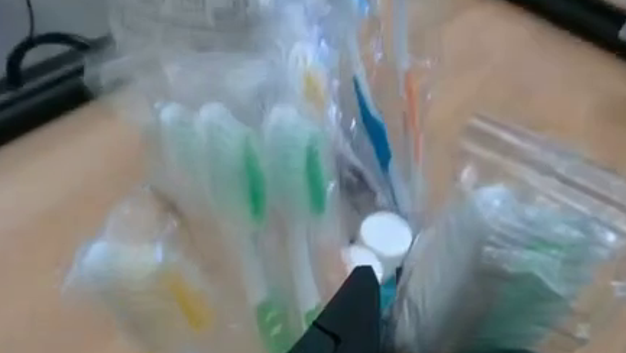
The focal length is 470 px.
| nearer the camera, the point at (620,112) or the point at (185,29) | The point at (185,29) |
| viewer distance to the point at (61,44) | 53.1 in |
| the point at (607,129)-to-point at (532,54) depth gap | 2.6 in |
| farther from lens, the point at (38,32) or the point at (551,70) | The point at (38,32) |
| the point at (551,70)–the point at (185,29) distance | 15.6 in |
